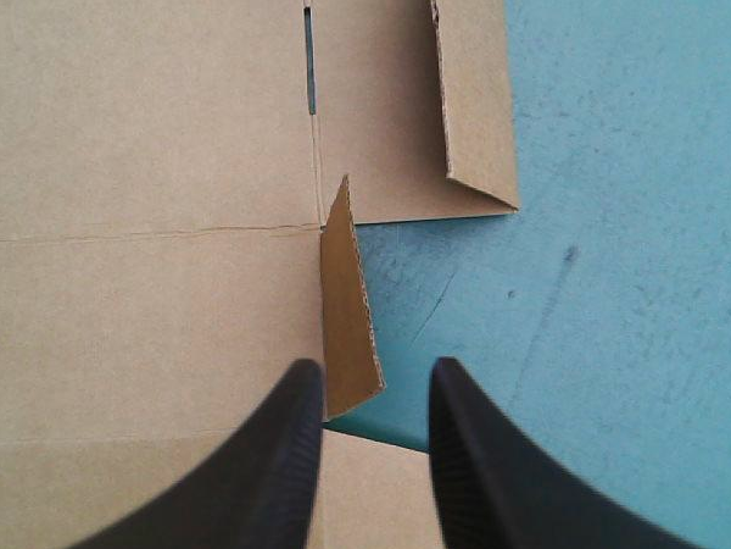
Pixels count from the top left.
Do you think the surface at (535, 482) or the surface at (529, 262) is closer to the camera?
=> surface at (535, 482)
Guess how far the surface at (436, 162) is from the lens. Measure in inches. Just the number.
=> 12.6
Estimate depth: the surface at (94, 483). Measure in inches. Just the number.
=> 11.8
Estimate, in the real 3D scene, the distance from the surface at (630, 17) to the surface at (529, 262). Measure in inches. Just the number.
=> 5.8
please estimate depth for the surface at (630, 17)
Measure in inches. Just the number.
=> 12.9
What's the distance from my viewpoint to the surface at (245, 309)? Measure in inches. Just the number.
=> 12.2
